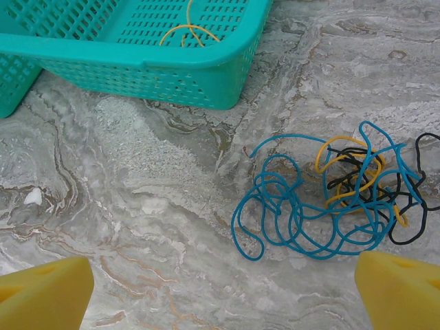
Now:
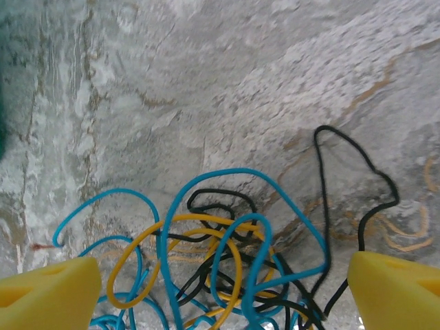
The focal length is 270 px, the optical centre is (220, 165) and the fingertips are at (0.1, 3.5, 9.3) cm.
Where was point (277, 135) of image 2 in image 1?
[396, 137]
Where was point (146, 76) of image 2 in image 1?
[330, 94]
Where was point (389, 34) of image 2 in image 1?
out of view
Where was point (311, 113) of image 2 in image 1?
[417, 132]
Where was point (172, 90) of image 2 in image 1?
[343, 103]
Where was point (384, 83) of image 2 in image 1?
out of view
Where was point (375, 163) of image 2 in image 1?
out of view
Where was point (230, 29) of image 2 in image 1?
[381, 87]
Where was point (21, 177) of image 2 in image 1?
[239, 118]
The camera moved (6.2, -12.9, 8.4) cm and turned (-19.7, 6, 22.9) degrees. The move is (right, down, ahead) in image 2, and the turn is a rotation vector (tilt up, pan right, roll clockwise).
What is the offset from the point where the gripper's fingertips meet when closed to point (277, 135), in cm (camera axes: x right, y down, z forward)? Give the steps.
Same point in image 1: (396, 137)
Lens distortion: small
Corrected for the turn = (396, 137) rotated by (19.7, -6, -22.9) degrees = (335, -27)
Disparity in y = -27 - 135 = -162 px
Pixels from centre = -27 - 165 = -192 px
Depth = (focal length * move down - pixels from centre * move ahead) / disparity = (270 * (-12.9) - (-192) * 8.4) / (-162) = (-3483 - (-1612.8)) / (-162) = -1870.2 / (-162) = 11.5 cm
Right of the camera = (x - centre x) * depth / focal length = (277 - 220) * 11.5 / 270 = 2.4 cm
Down from the camera = (y - centre y) * depth / focal length = (135 - 165) * 11.5 / 270 = -1.3 cm
Offset = (right, down, depth) - fingertips = (2.4, -1.3, 11.5) - (0.1, 3.5, 9.3) = (2.3, -4.8, 2.2) cm
Between the fingers? no
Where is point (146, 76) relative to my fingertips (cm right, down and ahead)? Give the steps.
Same point in image 1: (330, 94)
Lens distortion: small
Corrected for the turn = (330, 94) rotated by (19.7, -6, -22.9) degrees = (255, -54)
Disparity in y = -54 - 76 = -130 px
Pixels from centre = -54 - 165 = -219 px
Depth = (focal length * move down - pixels from centre * move ahead) / disparity = (270 * (-12.9) - (-219) * 8.4) / (-130) = (-3483 - (-1839.6)) / (-130) = -1643.4 / (-130) = 12.6 cm
Right of the camera = (x - centre x) * depth / focal length = (146 - 220) * 12.6 / 270 = -3.5 cm
Down from the camera = (y - centre y) * depth / focal length = (76 - 165) * 12.6 / 270 = -4.2 cm
Offset = (right, down, depth) - fingertips = (-3.5, -4.2, 12.6) - (0.1, 3.5, 9.3) = (-3.6, -7.7, 3.3) cm
Between the fingers? no
